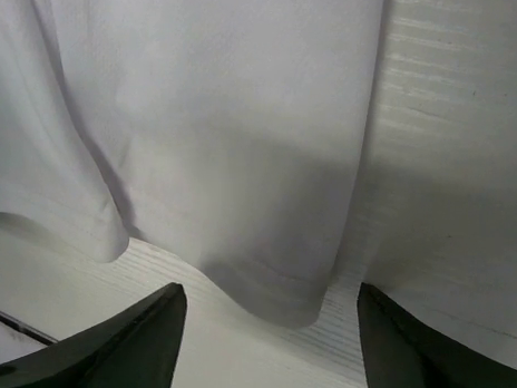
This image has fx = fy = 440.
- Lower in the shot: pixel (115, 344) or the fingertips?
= Pixel (115, 344).
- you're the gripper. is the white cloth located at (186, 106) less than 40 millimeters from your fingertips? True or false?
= False.
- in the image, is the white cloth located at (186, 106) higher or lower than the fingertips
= Higher.
